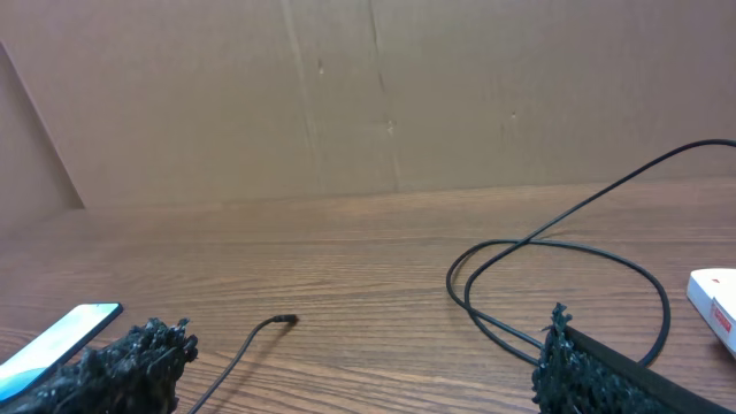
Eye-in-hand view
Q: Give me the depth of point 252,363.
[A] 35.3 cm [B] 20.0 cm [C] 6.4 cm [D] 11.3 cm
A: A
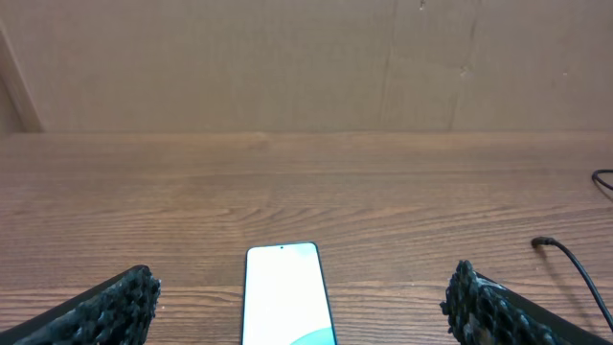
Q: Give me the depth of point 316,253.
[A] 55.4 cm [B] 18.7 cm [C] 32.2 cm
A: C
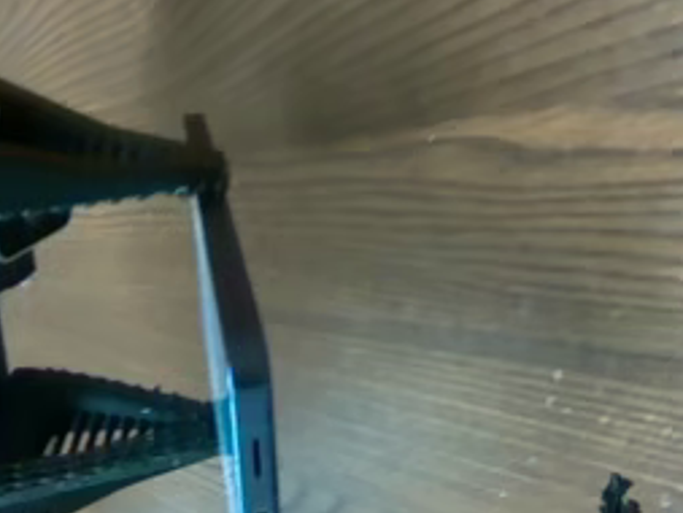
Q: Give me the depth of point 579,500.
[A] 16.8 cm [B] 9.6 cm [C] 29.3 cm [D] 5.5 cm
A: C
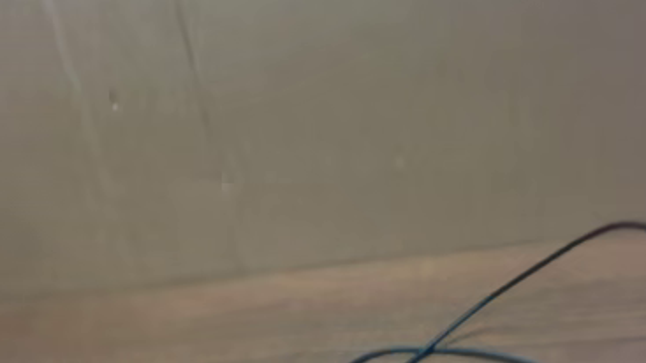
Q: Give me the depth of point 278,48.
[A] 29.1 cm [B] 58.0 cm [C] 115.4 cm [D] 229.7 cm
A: B
